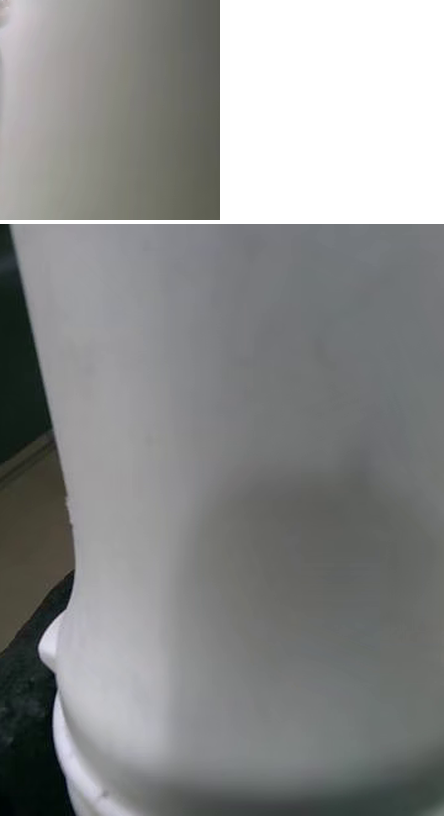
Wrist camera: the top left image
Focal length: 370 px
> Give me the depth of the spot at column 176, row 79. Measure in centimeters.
about 7 centimeters
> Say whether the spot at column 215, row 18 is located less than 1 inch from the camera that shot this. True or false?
false
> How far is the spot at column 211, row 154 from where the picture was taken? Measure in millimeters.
about 67 millimeters
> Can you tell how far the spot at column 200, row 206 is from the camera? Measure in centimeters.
about 7 centimeters
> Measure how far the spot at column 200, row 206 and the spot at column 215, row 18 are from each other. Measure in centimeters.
about 3 centimeters
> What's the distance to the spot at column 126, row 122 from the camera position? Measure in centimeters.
about 6 centimeters
